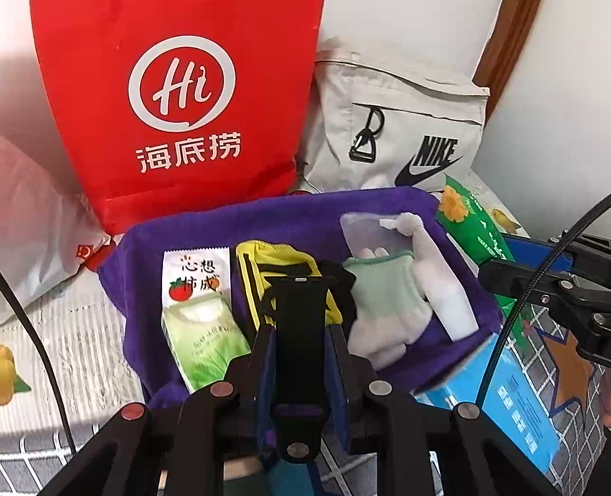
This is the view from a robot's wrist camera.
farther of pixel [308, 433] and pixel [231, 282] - Pixel [231, 282]
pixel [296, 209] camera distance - 30.5 cm
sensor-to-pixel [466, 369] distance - 19.4 cm
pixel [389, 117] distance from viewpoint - 29.9 cm
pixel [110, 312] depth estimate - 22.4 cm
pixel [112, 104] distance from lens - 16.9 cm
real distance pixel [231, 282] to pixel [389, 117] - 24.5 cm
